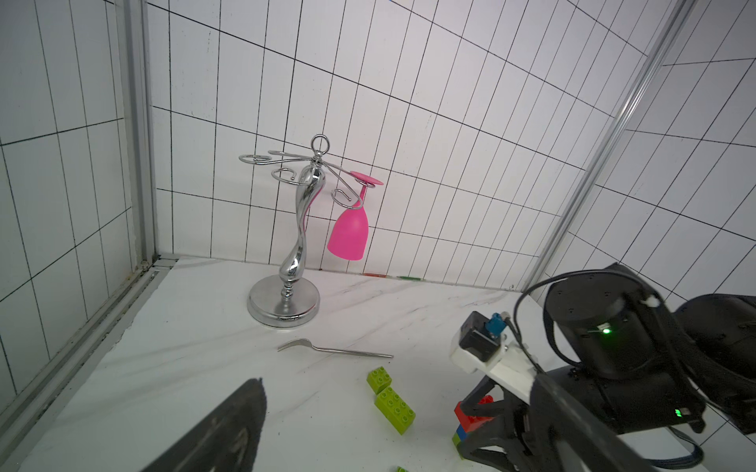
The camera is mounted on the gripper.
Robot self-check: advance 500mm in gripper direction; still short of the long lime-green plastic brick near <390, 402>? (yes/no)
No.
